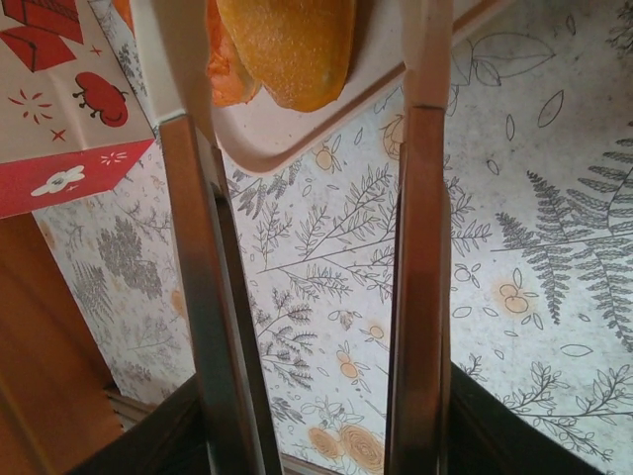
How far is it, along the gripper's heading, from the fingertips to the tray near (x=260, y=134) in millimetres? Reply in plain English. 142mm more.
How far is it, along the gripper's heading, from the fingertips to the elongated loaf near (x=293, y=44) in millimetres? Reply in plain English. 76mm more.
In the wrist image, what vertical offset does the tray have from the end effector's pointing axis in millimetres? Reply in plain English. It's 29mm up.
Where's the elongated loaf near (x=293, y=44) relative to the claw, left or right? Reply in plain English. Pretty sure it's left.
